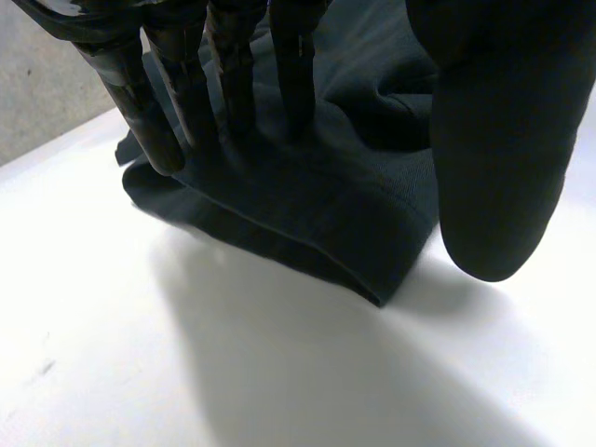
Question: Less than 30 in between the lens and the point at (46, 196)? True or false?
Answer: true

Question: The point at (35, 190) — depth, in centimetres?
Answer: Estimated at 48.0 cm.

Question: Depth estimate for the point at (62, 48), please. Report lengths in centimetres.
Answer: I'd estimate 58.2 cm.

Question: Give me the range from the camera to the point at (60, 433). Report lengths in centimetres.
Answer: The camera is 23.7 cm from the point at (60, 433).

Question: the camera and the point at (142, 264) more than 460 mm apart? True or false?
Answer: false

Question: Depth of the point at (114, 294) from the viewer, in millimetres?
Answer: About 308 mm.

